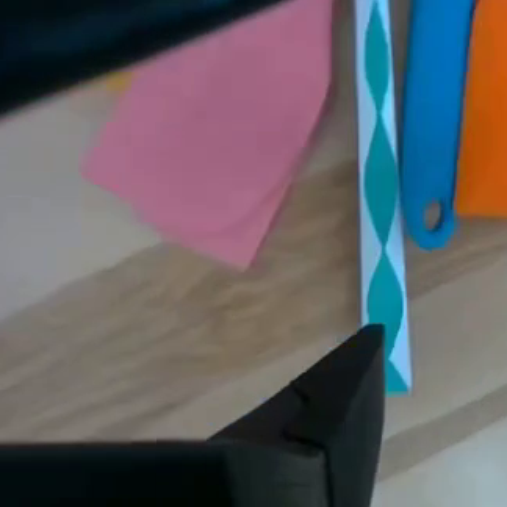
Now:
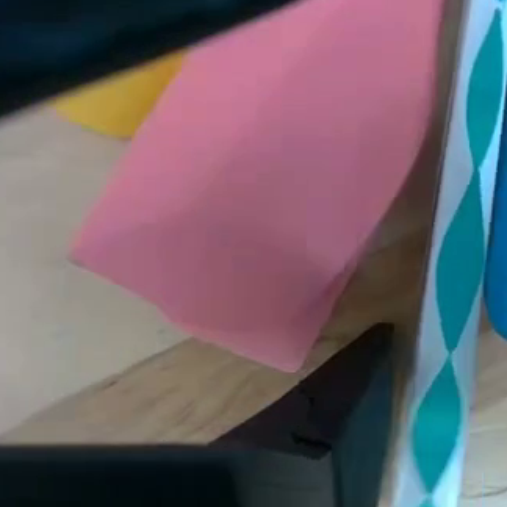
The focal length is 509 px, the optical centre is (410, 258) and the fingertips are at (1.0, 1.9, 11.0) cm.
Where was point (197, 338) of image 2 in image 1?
[169, 243]
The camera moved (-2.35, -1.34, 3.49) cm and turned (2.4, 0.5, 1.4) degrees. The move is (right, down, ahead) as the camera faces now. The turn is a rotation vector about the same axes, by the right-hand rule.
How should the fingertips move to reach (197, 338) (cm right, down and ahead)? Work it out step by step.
Match in image 1: (169, 243)
Lens distortion: small
With the camera's turn undone = (169, 243) rotated by (-2.4, -0.5, -1.4) degrees = (164, 270)
Disparity in y = 270 − 338 = -68 px
Pixels from centre = 270 − 258 = 12 px
Depth = (focal length × move down − pixels from centre × move ahead) / disparity = (509 × (-1.34) − 12 × 3.49) / (-68) = (-682.06 − 41.88) / (-68) = -723.94 / (-68) = 10.6 cm
Right of the camera = (x − centre x) × depth / focal length = (197 − 410) × 10.6 / 509 = -4.4 cm
Down from the camera = (y − centre y) × depth / focal length = (338 − 258) × 10.6 / 509 = 1.7 cm
Offset = (right, down, depth) − fingertips = (-4.4, 1.7, 10.6) − (1.0, 1.9, 11.0) = (-5.4, -0.2, -0.4) cm
If I closed now, would that point be between the fingertips? no
